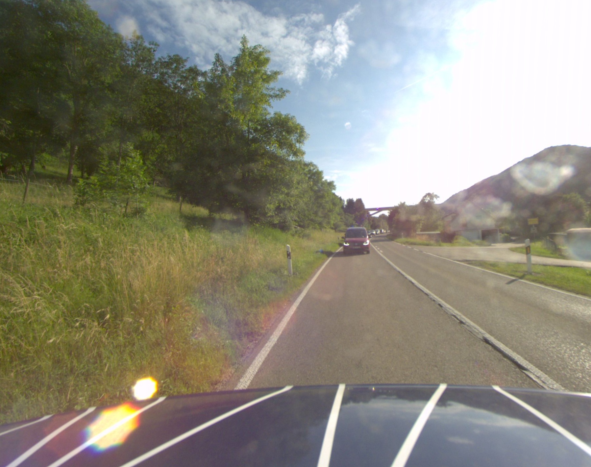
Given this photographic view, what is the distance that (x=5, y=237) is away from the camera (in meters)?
6.99

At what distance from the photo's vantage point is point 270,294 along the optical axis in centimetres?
776

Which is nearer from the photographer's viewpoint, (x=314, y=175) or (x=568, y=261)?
(x=568, y=261)

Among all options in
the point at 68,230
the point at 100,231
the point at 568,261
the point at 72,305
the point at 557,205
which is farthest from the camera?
the point at 557,205

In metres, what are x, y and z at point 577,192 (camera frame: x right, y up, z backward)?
(64.55, 9.41, -59.22)

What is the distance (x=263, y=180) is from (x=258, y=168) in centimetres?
98

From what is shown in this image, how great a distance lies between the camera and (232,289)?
8156 millimetres

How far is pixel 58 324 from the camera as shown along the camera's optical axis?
470 centimetres

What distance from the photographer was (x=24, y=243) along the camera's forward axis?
270 inches

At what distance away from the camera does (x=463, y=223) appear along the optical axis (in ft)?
185

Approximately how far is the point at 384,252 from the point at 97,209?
16186mm

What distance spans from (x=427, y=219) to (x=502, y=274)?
42160mm

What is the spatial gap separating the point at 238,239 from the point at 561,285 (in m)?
14.7

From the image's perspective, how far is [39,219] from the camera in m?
7.97

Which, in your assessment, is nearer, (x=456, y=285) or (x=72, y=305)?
(x=72, y=305)

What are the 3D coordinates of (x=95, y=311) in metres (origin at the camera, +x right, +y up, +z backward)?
(-3.10, -1.24, -5.34)

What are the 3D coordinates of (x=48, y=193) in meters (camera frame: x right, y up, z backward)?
(-20.15, 3.28, -28.68)

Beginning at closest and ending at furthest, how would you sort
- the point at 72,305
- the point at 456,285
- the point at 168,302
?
the point at 72,305, the point at 168,302, the point at 456,285

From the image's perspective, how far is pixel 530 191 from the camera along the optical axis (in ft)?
173

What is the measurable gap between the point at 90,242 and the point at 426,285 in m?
9.04

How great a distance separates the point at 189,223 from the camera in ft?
50.1

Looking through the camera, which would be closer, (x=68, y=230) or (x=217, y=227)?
(x=68, y=230)

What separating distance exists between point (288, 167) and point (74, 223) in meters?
14.1
